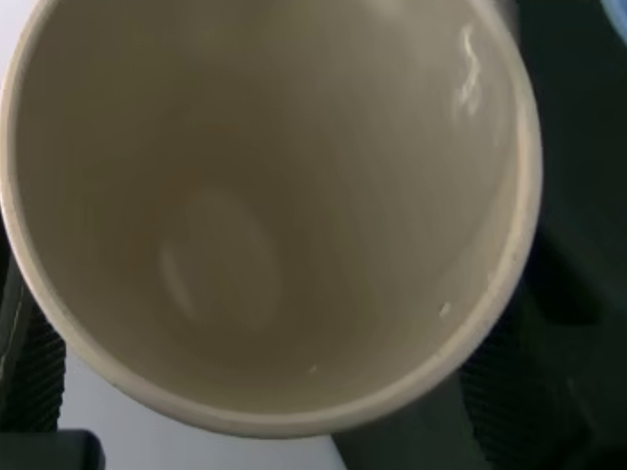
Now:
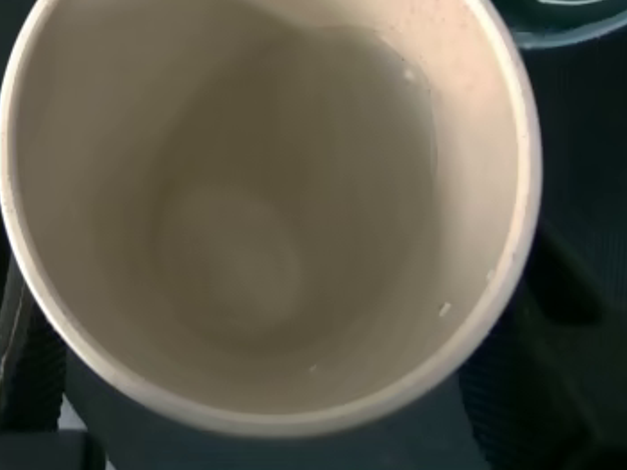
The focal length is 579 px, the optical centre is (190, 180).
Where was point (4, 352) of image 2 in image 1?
on the gripper
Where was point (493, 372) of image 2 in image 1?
on the gripper
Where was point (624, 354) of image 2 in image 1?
on the gripper
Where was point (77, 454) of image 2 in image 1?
on the gripper
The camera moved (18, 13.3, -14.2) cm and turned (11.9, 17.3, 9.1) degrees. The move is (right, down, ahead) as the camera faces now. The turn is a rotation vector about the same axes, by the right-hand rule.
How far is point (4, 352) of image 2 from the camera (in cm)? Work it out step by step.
Match in image 1: it moves with the camera, so can't triangulate
Depth ~ 7.5 cm
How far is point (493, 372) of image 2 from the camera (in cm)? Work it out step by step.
Match in image 1: it moves with the camera, so can't triangulate
Depth ~ 8.4 cm
